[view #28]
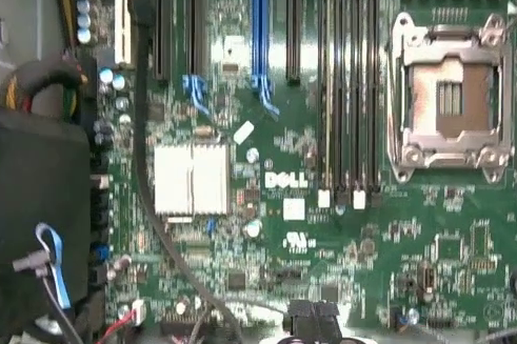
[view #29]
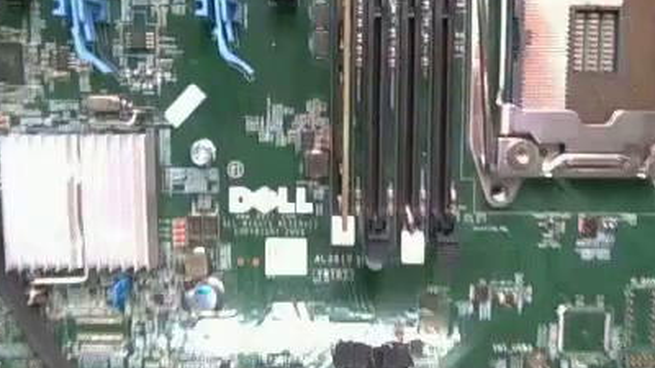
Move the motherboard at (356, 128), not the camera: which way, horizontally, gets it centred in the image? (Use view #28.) left
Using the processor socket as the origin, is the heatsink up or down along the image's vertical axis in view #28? down
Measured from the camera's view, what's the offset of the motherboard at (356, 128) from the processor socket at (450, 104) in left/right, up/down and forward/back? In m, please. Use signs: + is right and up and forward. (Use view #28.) -0.058, -0.015, +0.001
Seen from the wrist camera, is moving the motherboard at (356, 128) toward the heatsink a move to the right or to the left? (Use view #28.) left
